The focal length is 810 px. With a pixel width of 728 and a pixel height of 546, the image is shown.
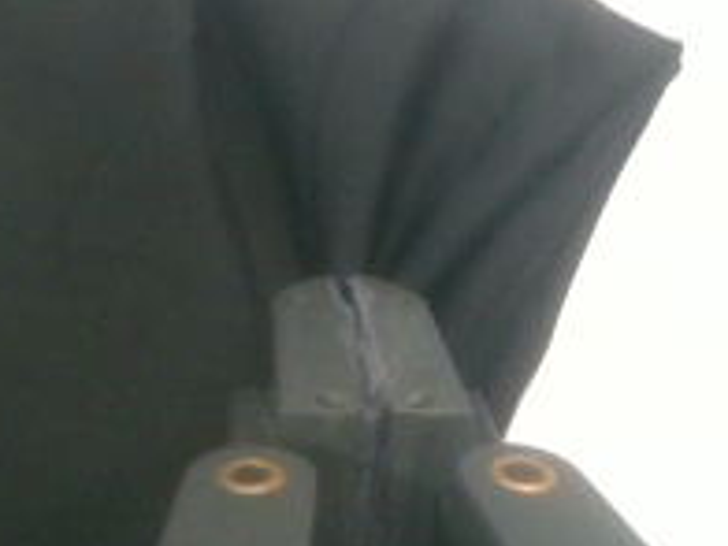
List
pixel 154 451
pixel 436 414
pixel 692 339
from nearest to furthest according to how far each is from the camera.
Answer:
1. pixel 436 414
2. pixel 154 451
3. pixel 692 339

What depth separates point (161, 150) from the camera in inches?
4.53

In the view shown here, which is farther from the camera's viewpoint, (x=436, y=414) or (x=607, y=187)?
(x=607, y=187)

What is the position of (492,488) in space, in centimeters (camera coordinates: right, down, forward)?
(1.1, 1.8, 6.9)

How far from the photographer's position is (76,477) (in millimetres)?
95

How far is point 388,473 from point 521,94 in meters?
0.058

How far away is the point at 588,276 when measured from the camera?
0.134m

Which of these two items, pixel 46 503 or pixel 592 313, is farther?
pixel 592 313

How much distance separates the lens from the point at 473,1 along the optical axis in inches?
4.65

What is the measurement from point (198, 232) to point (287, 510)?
57 mm

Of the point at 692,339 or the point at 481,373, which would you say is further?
the point at 692,339

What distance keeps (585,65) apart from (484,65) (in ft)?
0.044

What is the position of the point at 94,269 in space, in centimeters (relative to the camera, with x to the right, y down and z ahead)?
(-3.8, -0.1, 11.0)

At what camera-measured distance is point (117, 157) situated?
4.54 inches

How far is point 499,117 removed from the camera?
0.112 m

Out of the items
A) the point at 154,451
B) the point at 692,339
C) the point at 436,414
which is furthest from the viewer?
the point at 692,339

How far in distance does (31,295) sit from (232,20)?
51 millimetres

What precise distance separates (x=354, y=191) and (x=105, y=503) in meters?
0.051

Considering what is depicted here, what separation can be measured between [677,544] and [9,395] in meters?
0.093

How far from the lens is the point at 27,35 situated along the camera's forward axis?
0.399ft

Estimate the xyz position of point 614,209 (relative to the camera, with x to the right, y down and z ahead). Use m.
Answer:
(0.041, -0.010, 0.139)

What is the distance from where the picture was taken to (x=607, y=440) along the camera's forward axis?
12.3cm

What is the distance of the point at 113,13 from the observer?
12.2cm
